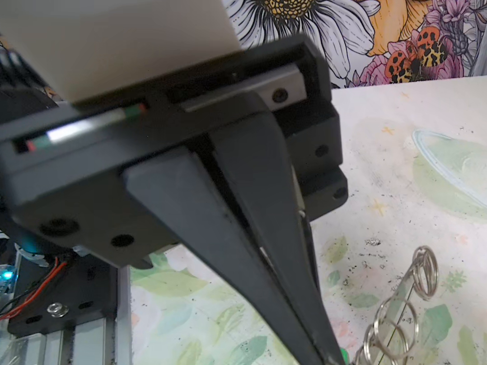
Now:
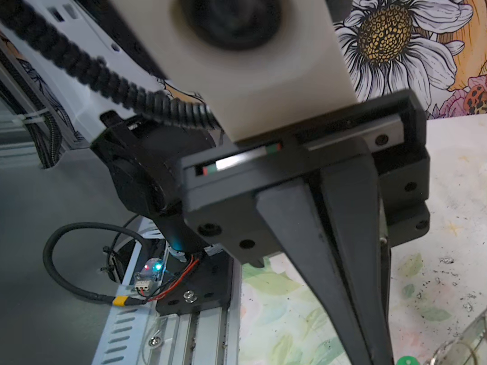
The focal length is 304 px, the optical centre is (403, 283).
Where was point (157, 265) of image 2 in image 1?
[6, 274]
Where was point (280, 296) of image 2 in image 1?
[183, 297]
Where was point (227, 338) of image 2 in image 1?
[116, 354]
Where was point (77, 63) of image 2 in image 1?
moved
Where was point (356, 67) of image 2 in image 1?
[258, 22]
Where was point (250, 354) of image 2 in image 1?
out of view
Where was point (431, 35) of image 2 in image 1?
out of view
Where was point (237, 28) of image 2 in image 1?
moved
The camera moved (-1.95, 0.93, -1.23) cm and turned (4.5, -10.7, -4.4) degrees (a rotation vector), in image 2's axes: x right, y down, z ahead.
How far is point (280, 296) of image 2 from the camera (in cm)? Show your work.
In image 1: (183, 297)
Lens distortion: small
With the camera's turn undone = (183, 297) rotated by (-4.5, 10.7, 4.4) degrees = (258, 305)
Shift in x = 258 - 280 = -22 px
Pixels from centre = 258 - 403 = -145 px
Depth = (focal length · move right - pixels from centre · move ahead) / shift = (304 · (-1.95) - (-145) · (-1.23)) / (-22) = (-592.8 - 178.35) / (-22) = -771.15 / (-22) = 35.1 cm
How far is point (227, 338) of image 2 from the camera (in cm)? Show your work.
In image 1: (116, 354)
Lens distortion: small, but non-square pixels can throw off triangulation
Depth by eye ≈ 31.4 cm
